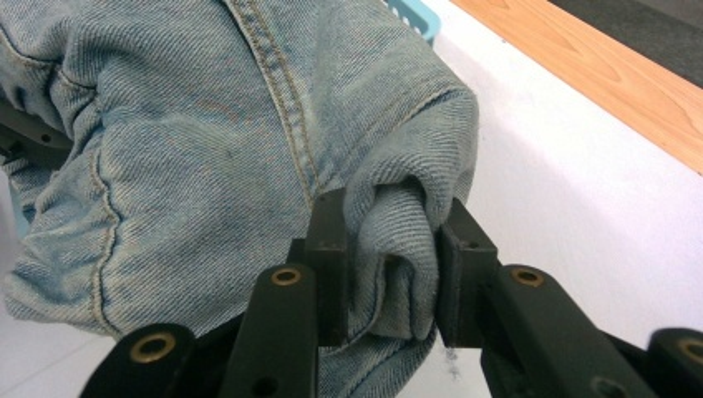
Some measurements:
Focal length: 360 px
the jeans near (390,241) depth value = 77 mm
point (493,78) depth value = 326 mm
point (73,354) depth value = 249 mm
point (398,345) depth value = 86 mm
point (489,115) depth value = 307 mm
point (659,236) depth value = 240 mm
